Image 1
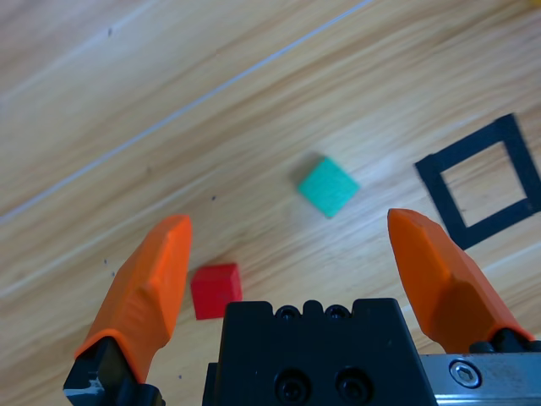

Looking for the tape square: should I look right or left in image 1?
Right.
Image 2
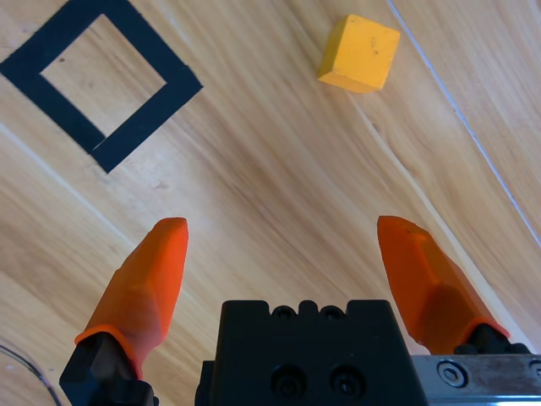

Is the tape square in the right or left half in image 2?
Left.
